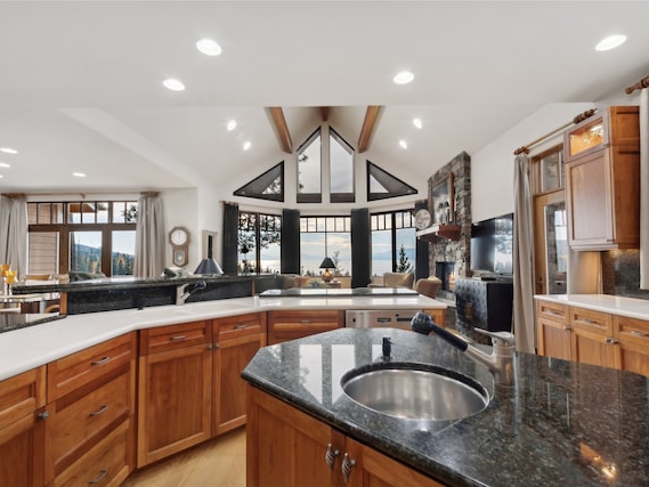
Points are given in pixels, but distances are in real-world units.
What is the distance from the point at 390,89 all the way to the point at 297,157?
605cm

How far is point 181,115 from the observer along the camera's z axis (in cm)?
413

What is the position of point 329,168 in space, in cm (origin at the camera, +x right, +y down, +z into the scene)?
(13, -210, 841)

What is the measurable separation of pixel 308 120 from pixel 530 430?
810 centimetres

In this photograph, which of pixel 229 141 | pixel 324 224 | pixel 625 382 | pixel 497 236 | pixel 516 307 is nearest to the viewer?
pixel 625 382

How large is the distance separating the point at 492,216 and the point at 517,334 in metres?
1.79

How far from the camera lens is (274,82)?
2393mm

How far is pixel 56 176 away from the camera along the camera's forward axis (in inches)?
204

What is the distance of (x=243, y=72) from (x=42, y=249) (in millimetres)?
7027

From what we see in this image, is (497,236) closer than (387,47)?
No

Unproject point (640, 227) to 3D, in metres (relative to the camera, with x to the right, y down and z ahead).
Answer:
(2.17, -0.11, 2.06)

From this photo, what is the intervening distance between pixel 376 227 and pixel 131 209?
577cm

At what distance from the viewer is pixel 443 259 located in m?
6.17

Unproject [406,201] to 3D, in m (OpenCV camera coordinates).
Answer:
(2.03, -1.04, 7.44)

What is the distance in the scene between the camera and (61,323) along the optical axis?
1.73m

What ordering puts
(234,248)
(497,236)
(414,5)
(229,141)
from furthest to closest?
(234,248) → (229,141) → (497,236) → (414,5)

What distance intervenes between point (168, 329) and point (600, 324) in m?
2.71

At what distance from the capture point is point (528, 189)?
3.38 meters

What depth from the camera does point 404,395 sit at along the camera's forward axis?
0.97 metres

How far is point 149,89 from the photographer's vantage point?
8.10ft

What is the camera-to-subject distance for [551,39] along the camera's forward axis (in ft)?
6.06

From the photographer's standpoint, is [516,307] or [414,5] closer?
[414,5]

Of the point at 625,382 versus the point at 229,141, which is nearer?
the point at 625,382
